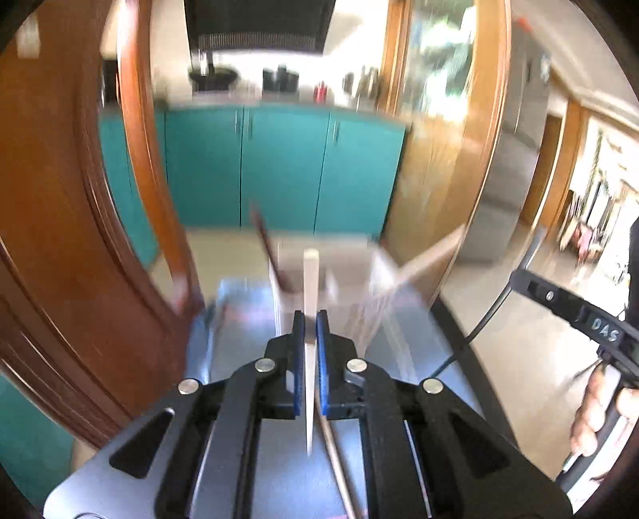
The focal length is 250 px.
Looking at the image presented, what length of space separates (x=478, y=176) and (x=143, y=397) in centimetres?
94.8

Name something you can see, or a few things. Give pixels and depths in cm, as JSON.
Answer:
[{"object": "blue cloth", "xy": [239, 319], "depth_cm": 37.4}]

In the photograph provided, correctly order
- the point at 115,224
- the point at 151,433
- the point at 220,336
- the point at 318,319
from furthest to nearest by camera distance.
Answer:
the point at 220,336, the point at 115,224, the point at 318,319, the point at 151,433

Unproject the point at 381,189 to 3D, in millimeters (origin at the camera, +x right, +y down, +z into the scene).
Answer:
(396, -372, 1272)

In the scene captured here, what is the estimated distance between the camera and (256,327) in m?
0.368

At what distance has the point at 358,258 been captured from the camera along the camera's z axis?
1.043ft

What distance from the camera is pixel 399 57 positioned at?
1.087m

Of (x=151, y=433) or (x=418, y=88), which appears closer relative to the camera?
(x=151, y=433)

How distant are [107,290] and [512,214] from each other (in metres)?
1.947

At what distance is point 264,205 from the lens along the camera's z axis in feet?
4.104

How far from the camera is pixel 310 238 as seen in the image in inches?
54.93

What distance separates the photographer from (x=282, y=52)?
1.123 m

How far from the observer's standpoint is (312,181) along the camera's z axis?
3.954 feet

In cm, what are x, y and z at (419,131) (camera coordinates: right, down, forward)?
(54.9, -63.1, 101.9)

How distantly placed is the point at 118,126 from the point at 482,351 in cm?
176.8

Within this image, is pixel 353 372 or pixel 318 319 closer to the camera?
pixel 353 372

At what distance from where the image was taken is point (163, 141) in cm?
95.4

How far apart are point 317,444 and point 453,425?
0.833 feet
